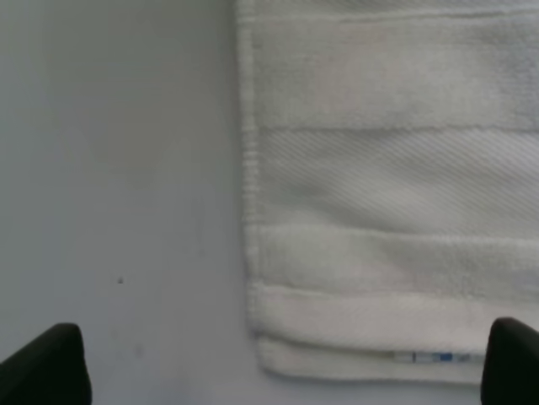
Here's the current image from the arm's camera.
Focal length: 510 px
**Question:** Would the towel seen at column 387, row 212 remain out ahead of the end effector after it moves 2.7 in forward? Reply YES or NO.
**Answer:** NO

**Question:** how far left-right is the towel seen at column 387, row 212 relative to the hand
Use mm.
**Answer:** Right 30 mm

